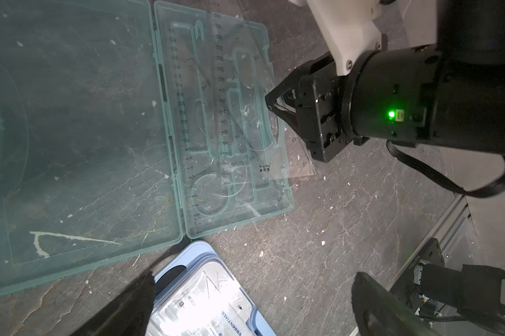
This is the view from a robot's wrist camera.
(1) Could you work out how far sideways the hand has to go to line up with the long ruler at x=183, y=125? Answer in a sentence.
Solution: Measured sideways from the fingers, the position of the long ruler at x=183, y=125 is 8.1 centimeters to the left.
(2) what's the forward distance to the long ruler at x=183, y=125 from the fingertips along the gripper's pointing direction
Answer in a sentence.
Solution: The long ruler at x=183, y=125 lies ahead of the gripper tips, along the gripper axis, by 17.4 centimeters.
